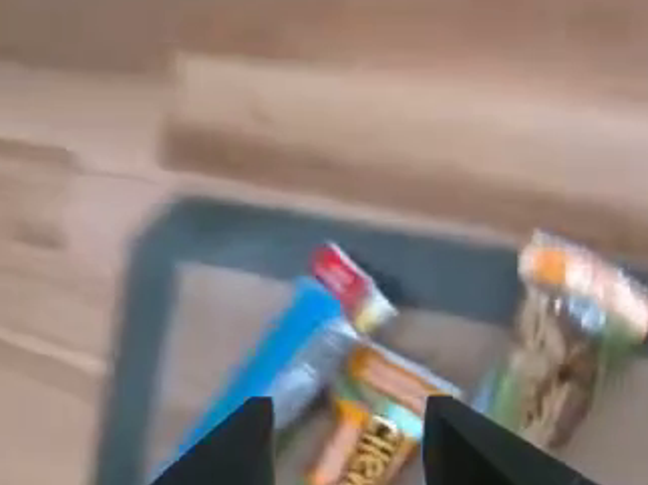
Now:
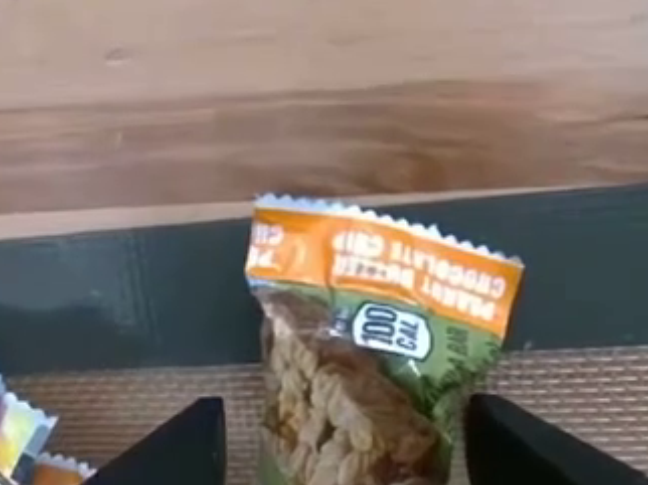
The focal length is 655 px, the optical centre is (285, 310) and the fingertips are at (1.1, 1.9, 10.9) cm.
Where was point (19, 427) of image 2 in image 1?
[377, 312]
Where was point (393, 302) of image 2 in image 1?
[591, 299]
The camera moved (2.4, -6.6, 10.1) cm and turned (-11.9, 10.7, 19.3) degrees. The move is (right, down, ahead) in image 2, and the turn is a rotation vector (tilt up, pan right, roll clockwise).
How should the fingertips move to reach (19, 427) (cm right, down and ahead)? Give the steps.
Same point in image 1: (377, 312)
Lens distortion: small
Without the rotation = (377, 312) rotated by (11.9, -10.7, -19.3) degrees = (229, 166)
Shift in y = 166 - 427 = -261 px
Pixels from centre = 166 - 310 = -144 px
Depth = (focal length · move down - pixels from centre · move ahead) / shift = (655 · (-6.6) - (-144) · 10.1) / (-261) = (-4323 - (-1454.4)) / (-261) = -2868.6 / (-261) = 11.0 cm
Right of the camera = (x - centre x) · depth / focal length = (19 - 285) · 11.0 / 655 = -4.5 cm
Down from the camera = (y - centre y) · depth / focal length = (427 - 310) · 11.0 / 655 = 2.0 cm
Offset = (right, down, depth) - fingertips = (-4.5, 2.0, 11.0) - (1.1, 1.9, 10.9) = (-5.6, 0.1, 0.1) cm
Is that point where the fingertips would close? no
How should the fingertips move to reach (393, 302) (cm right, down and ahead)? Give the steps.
Same point in image 1: (591, 299)
Lens distortion: small
Without the rotation = (591, 299) rotated by (11.9, -10.7, -19.3) degrees = (421, 89)
Shift in y = 89 - 302 = -213 px
Pixels from centre = 89 - 310 = -221 px
Depth = (focal length · move down - pixels from centre · move ahead) / shift = (655 · (-6.6) - (-221) · 10.1) / (-213) = (-4323 - (-2232.1)) / (-213) = -2090.9 / (-213) = 9.8 cm
Right of the camera = (x - centre x) · depth / focal length = (393 - 285) · 9.8 / 655 = 1.6 cm
Down from the camera = (y - centre y) · depth / focal length = (302 - 310) · 9.8 / 655 = -0.1 cm
Offset = (right, down, depth) - fingertips = (1.6, -0.1, 9.8) - (1.1, 1.9, 10.9) = (0.5, -2.0, -1.1) cm
Is that point where the fingertips would close? no
